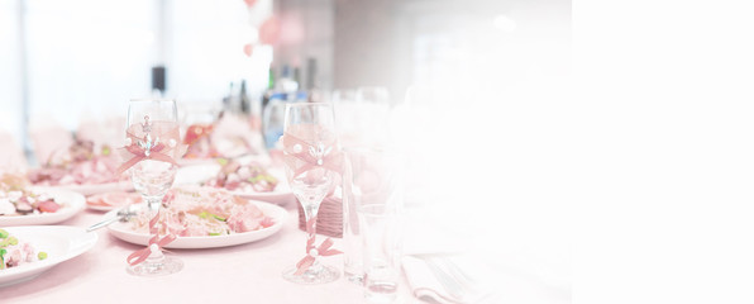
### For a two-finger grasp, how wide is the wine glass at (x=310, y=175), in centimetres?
I'd put it at 6.3 centimetres.

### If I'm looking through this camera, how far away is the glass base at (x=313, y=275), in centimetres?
Around 91.9 centimetres.

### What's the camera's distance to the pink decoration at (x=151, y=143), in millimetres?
Its depth is about 961 millimetres.

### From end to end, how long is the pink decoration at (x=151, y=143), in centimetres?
7.6 centimetres end to end.

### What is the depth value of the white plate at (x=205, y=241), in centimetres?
It's about 100.2 centimetres away.

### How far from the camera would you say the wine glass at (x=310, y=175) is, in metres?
About 0.948 metres.

